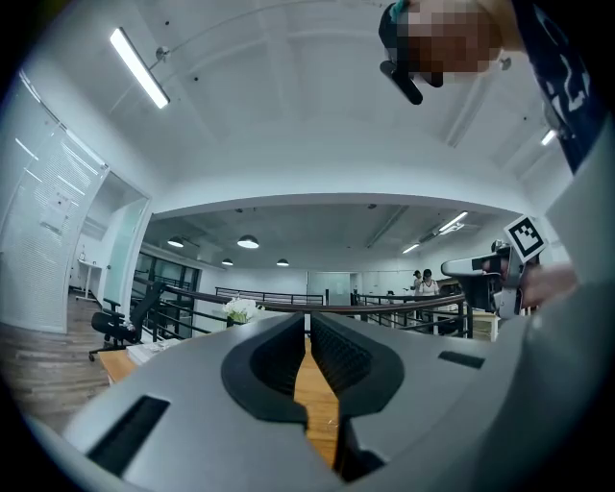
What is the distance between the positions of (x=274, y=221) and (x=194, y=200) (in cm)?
285.5

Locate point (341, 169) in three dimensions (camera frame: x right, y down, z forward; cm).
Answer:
(43.4, -90.5, 161.5)

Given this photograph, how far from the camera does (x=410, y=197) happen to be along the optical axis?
4.666ft

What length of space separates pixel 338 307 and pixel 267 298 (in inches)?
228.27

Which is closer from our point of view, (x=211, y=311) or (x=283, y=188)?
(x=283, y=188)

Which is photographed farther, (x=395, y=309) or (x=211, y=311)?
(x=211, y=311)

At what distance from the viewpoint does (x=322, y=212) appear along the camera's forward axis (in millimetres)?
4170

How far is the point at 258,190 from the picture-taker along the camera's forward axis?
1.645 m

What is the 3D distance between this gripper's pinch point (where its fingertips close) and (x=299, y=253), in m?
6.185

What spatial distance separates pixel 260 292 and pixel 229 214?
12.346 ft

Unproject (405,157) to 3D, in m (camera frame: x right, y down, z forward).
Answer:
(1.398, -1.220, 1.611)

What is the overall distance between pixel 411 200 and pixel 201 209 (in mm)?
2801

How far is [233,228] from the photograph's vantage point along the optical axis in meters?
4.909

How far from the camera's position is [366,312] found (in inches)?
44.02

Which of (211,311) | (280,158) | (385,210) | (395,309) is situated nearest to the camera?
(395,309)

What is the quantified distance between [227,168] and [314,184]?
141.1cm

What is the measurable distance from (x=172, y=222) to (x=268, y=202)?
4.359m

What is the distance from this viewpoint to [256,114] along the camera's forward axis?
1.863m

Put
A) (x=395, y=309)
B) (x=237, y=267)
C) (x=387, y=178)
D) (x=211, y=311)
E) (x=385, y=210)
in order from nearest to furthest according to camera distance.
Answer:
(x=395, y=309) < (x=387, y=178) < (x=385, y=210) < (x=211, y=311) < (x=237, y=267)

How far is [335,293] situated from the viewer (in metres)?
6.054

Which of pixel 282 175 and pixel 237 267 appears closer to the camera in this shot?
pixel 282 175

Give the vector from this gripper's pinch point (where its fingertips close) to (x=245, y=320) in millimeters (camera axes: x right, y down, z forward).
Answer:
(-282, 294, 483)

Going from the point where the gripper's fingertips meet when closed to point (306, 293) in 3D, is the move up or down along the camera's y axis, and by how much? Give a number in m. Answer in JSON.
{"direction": "down", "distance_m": 2.084}

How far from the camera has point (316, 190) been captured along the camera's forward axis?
1537 millimetres

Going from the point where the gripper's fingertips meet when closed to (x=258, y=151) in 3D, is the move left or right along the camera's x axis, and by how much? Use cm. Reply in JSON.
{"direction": "left", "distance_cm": 73.3}

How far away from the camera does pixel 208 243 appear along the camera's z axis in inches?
197.88

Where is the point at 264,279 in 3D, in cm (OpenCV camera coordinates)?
(-186.1, 158.5, 641.1)
